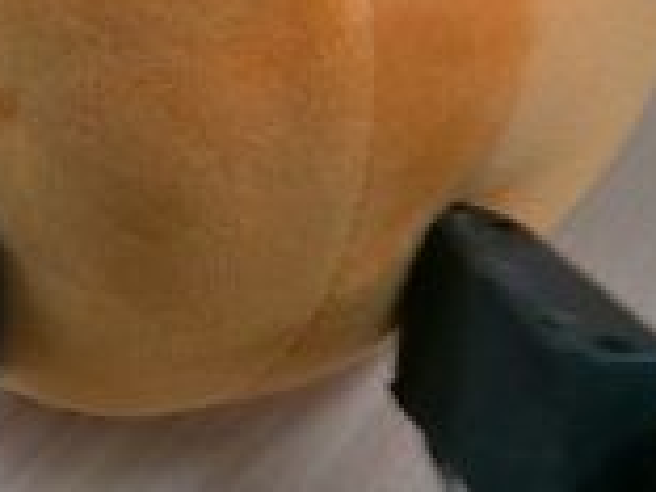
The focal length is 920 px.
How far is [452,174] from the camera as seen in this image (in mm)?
94

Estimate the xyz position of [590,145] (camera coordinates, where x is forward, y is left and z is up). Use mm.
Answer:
(111, -28, 11)

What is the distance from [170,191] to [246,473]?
0.072 meters

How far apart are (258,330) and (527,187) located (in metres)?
0.035

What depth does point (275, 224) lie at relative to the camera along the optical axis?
0.280ft

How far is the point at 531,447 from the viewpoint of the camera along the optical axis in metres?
0.080

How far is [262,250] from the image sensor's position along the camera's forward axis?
0.285 ft

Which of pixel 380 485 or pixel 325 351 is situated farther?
pixel 380 485

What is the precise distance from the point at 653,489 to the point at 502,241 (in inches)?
1.01

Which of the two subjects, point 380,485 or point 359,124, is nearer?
point 359,124

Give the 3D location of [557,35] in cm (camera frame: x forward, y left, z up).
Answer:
(9.4, -2.1, 2.0)

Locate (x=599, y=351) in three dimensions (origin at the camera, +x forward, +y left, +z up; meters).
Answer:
(0.076, -0.020, -0.008)

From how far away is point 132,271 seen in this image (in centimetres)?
8.7

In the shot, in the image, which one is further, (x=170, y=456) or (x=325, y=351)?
(x=170, y=456)

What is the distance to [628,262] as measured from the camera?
17.5 cm

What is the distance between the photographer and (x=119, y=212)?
0.083m

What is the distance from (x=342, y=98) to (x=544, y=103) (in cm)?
2.5

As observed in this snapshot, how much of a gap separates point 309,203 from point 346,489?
0.231 ft

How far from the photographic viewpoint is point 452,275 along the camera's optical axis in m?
0.092

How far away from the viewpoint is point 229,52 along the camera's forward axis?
0.251 feet

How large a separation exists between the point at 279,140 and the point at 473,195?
27mm
